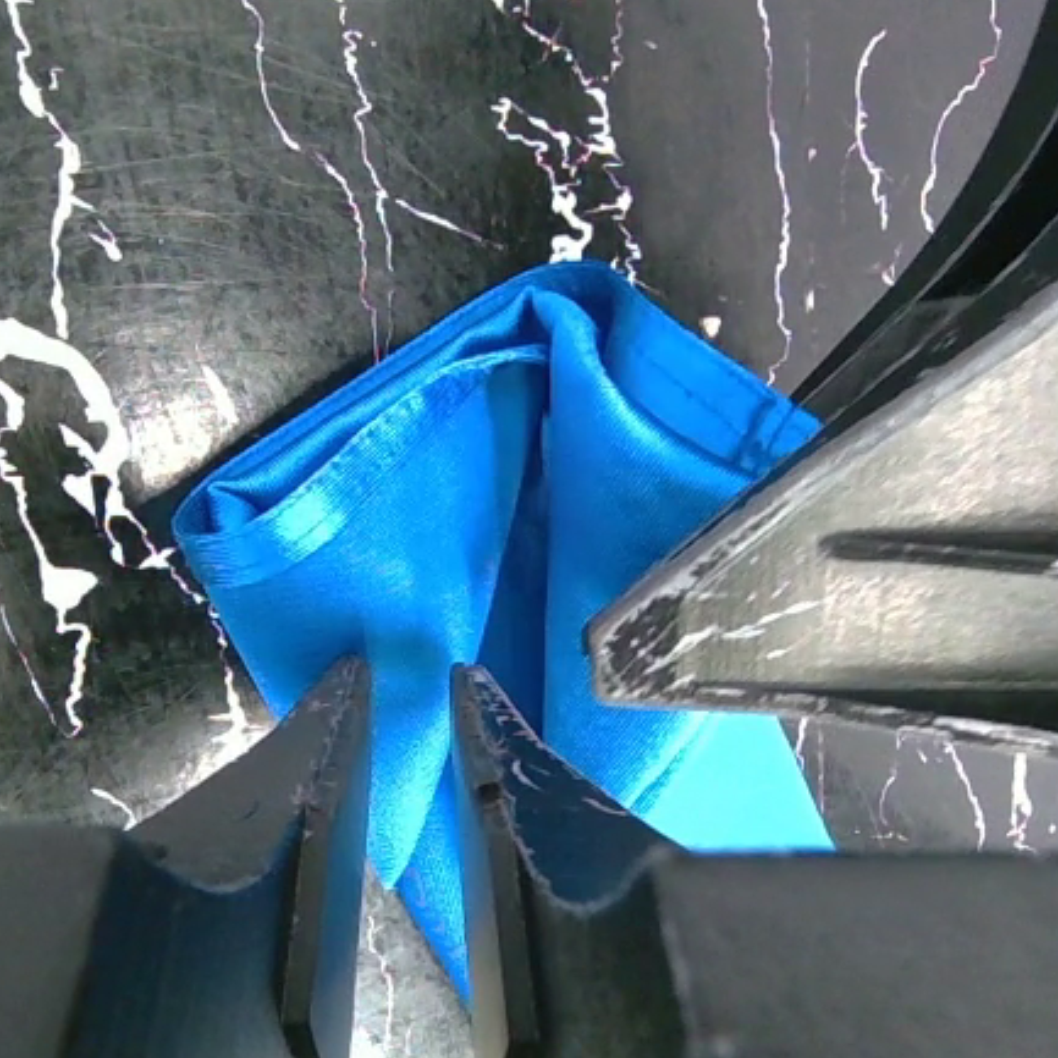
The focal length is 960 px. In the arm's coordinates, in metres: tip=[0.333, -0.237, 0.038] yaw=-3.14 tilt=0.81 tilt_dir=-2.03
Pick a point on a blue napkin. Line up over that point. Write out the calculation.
Blue napkin: pixel (450, 516)
Spot straight below the gripper: (384, 666)
Error right in the picture ~ 0.013 m
Error up in the picture ~ 0.025 m
Picture right, in the arm's axes = (cos(yaw), sin(yaw)) = (cos(-3.14), sin(-3.14)) = (-1.000, -0.002)
Picture up, in the arm's axes = (-sin(yaw), cos(yaw)) = (0.002, -1.000)
Move = error right * picture right + error up * picture up = 0.013 * (-1.000, -0.002) + 0.025 * (0.002, -1.000) = (-0.013, -0.025) m
Goal = tip + move = (0.333, -0.237) + (-0.013, -0.025) = (0.320, -0.262) m
Length of the move = sqrt((-0.013)**2 + (-0.025)**2) = 0.028 m
Lined up already (within 0.02 m)? 0.028 >= 0.02, so no
